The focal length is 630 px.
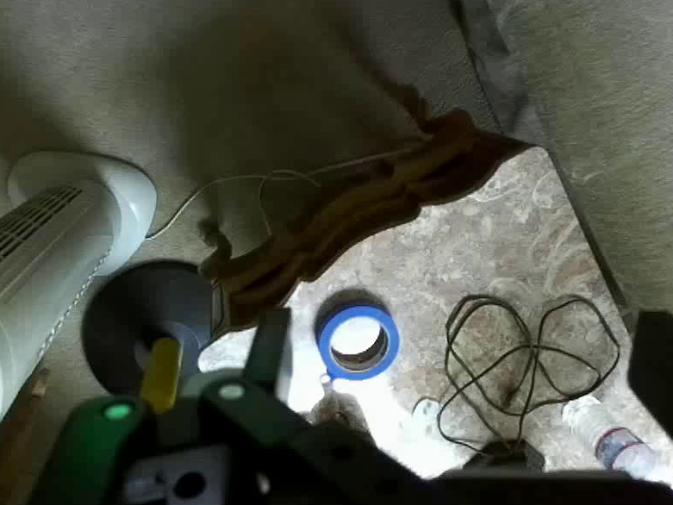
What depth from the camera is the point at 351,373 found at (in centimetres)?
83.3

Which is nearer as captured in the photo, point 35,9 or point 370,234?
point 370,234

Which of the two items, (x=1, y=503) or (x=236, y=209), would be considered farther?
(x=236, y=209)

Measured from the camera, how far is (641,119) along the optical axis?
26.38 inches

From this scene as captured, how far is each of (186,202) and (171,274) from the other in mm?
163

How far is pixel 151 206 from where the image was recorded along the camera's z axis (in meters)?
1.34

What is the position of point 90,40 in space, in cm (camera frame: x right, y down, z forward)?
(-47.7, -41.1, 123.6)

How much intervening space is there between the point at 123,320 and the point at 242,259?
0.50m

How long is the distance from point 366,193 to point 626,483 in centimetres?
85.8

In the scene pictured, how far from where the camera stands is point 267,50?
4.219ft

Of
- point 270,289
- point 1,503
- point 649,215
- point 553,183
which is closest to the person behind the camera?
point 649,215

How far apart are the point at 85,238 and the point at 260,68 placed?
20.28 inches

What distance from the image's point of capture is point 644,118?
0.67m

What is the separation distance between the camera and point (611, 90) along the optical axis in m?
0.67

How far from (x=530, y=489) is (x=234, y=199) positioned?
1.31 metres

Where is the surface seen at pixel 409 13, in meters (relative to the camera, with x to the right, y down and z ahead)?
(0.150, -0.488, 1.301)

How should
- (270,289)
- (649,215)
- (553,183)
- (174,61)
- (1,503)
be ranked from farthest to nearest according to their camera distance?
(174,61), (1,503), (270,289), (553,183), (649,215)

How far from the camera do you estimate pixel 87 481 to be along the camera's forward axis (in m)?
0.09

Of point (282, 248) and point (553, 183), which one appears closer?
point (553, 183)

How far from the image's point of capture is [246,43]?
50.25 inches

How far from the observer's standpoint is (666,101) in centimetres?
65.8

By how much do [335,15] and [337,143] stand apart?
0.838 feet

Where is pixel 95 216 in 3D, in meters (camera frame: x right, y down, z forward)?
(-0.419, -0.062, 1.102)
